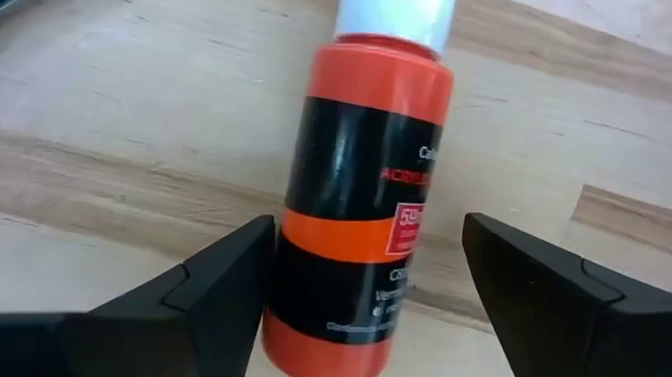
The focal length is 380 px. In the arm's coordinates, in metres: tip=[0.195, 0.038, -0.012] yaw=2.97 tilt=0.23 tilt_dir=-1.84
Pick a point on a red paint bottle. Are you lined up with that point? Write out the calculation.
Red paint bottle: at (362, 197)
Going straight down, the gripper lands at: (381, 235)
Offset right in the picture ≈ -0.007 m
Offset up in the picture ≈ 0.016 m
Picture right, in the arm's axes = (cos(yaw), sin(yaw)) = (cos(2.97), sin(2.97)) = (-0.985, 0.171)
Picture up, in the arm's axes = (-sin(yaw), cos(yaw)) = (-0.171, -0.985)
Move = offset right × picture right + offset up × picture up = -0.007 × (-0.985, 0.171) + 0.016 × (-0.171, -0.985) = (0.004, -0.017) m
Goal = tip + move = (0.195, 0.038) + (0.004, -0.017) = (0.199, 0.021) m
Length of the move = √(0.004² + (-0.017)²) = 0.017 m
Lined up (within 0.02 m)? 0.017 < 0.02, so yes
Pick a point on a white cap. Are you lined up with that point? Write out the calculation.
White cap: at (397, 9)
Going straight down, the gripper lands at: (381, 235)
Offset right in the picture ≈ 0.000 m
Offset up in the picture ≈ 0.057 m
Picture right, in the arm's axes = (cos(yaw), sin(yaw)) = (cos(2.97), sin(2.97)) = (-0.985, 0.171)
Picture up, in the arm's axes = (-sin(yaw), cos(yaw)) = (-0.171, -0.985)
Move = offset right × picture right + offset up × picture up = 0.000 × (-0.985, 0.171) + 0.057 × (-0.171, -0.985) = (-0.010, -0.056) m
Goal = tip + move = (0.195, 0.038) + (-0.010, -0.056) = (0.185, -0.018) m
Length of the move = √((-0.010)² + (-0.056)²) = 0.057 m
Lined up (within 0.02 m)? 0.057 ≥ 0.02, so no
